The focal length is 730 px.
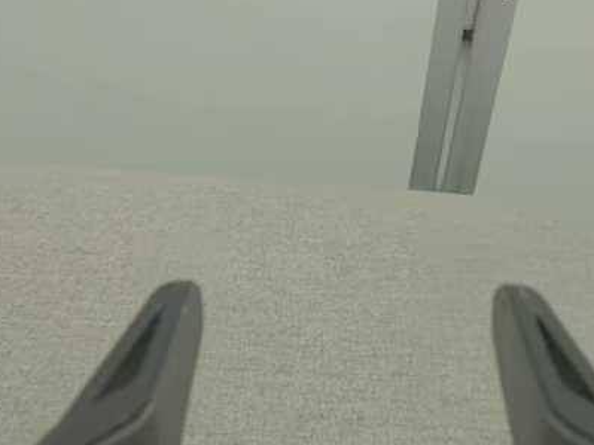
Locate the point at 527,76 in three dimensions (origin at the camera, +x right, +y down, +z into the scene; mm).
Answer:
(253, -160, 794)

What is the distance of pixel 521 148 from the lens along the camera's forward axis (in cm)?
83.0

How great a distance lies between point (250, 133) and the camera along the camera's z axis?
2.725 ft

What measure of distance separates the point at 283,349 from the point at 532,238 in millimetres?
207

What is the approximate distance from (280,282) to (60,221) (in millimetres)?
141

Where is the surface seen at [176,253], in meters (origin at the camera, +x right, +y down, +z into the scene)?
(-0.065, 0.017, 0.397)

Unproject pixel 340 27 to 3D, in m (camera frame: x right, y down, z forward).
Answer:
(0.047, -0.207, 0.781)

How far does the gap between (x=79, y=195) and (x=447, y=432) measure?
11.43 inches

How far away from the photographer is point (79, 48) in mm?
788

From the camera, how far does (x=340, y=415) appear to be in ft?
0.949

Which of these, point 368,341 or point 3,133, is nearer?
point 368,341

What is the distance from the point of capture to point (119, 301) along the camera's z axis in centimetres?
35.0

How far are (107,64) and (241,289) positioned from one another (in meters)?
0.506

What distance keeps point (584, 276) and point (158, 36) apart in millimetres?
538

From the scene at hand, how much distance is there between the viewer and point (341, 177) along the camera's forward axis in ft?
2.812

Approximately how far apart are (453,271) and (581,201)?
0.510 m

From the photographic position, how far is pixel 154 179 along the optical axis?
1.669ft

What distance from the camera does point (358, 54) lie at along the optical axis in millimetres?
793

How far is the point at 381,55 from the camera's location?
794 mm
